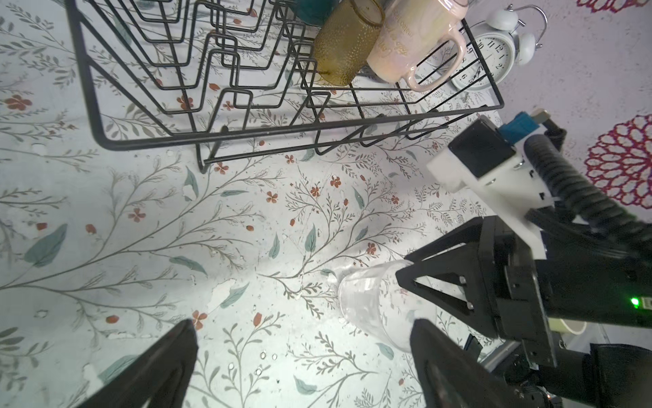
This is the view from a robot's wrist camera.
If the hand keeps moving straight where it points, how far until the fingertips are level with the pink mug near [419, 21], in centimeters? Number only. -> 28.7
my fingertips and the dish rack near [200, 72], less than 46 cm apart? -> Yes.
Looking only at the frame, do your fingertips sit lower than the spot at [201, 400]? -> No.
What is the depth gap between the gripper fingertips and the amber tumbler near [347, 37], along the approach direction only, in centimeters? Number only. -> 25.8
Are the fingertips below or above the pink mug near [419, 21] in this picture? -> Below.
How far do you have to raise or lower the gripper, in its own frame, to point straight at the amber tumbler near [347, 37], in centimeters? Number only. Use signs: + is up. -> 12.8
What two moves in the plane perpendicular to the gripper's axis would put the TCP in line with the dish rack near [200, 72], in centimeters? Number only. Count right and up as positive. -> [-12.3, 9.3]
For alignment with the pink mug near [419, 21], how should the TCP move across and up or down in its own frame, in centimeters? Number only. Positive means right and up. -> [13.8, 14.8]
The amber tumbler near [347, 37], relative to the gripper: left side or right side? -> right
